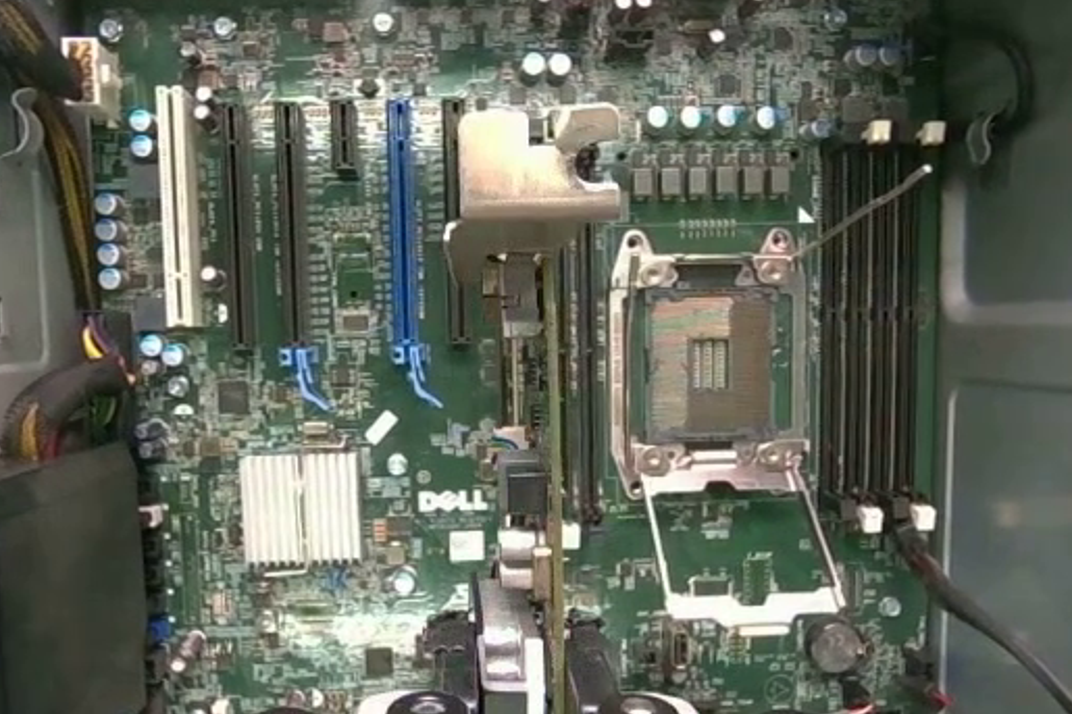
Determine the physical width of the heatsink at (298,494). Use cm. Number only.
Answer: 4.4
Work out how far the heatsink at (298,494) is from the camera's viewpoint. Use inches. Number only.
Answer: 12.1
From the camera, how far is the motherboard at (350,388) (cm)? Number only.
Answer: 31.2
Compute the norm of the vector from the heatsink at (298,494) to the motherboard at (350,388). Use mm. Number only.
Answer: 44
